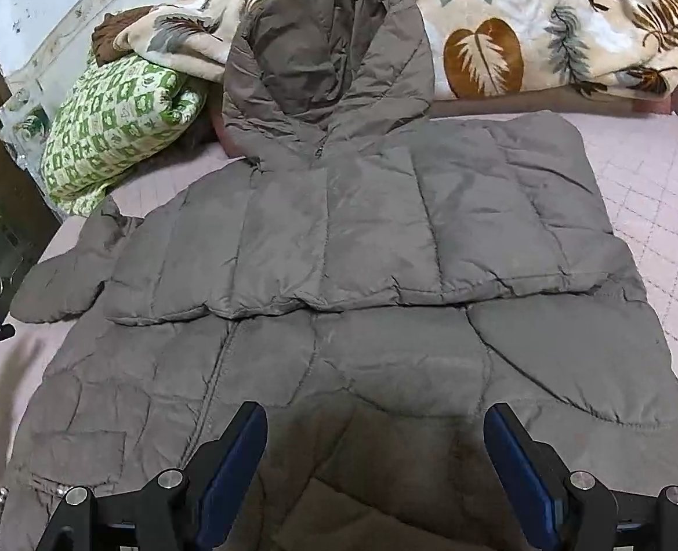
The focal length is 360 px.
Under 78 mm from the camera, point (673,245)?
No.

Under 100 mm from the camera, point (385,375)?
No.

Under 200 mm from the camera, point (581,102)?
No.

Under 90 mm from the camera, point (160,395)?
No.

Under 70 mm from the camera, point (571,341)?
No.

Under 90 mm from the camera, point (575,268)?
No.

